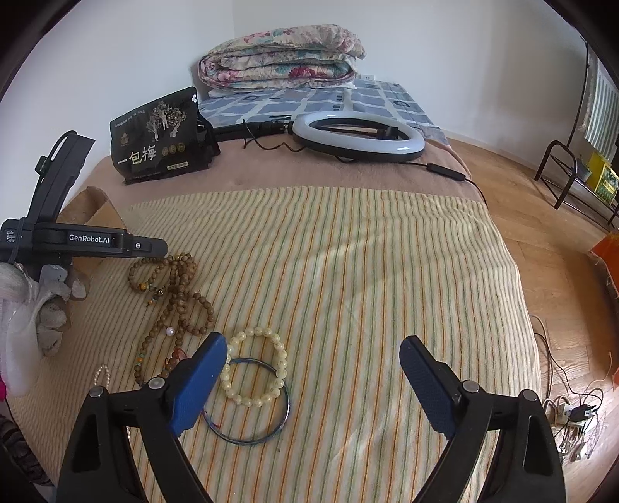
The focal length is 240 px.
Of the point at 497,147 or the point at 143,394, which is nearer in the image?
the point at 143,394

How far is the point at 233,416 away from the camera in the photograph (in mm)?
145

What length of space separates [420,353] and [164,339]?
20.2 centimetres

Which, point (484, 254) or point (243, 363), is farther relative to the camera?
point (484, 254)

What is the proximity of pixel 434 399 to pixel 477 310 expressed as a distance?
0.529 feet

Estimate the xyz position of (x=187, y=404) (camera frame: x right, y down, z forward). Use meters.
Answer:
(-0.043, 0.047, 0.065)

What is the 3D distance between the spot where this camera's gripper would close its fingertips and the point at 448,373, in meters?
0.076

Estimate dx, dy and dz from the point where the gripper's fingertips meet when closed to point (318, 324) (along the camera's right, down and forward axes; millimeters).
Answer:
(4, 8, 57)

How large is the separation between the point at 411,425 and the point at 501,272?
7.52 inches

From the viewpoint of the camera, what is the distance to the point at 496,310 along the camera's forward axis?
18.1cm

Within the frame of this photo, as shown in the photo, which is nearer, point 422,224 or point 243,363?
point 243,363

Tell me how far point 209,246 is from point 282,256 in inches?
3.38

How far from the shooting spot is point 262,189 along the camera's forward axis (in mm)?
296

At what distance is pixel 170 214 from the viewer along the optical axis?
0.282 m

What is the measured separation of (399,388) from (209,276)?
0.639 feet

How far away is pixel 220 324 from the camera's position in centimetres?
18.9

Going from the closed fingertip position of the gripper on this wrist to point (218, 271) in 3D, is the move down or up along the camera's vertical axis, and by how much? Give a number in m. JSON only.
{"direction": "up", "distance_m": 0.034}

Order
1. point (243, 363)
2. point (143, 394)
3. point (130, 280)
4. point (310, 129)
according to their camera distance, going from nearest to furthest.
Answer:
point (143, 394), point (243, 363), point (130, 280), point (310, 129)

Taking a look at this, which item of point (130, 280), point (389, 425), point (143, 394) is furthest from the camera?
point (130, 280)

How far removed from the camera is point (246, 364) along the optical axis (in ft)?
0.557

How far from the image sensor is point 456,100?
1013 mm

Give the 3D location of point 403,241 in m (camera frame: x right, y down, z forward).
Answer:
(0.096, -0.029, 0.234)

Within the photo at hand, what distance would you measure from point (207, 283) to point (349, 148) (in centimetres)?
26.7

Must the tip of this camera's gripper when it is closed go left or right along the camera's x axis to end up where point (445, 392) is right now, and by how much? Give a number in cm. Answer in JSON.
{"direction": "right", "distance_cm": 4.4}

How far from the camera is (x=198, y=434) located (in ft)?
0.439

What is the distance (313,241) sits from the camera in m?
0.237

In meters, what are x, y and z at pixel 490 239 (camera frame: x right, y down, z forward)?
(0.222, -0.037, 0.233)
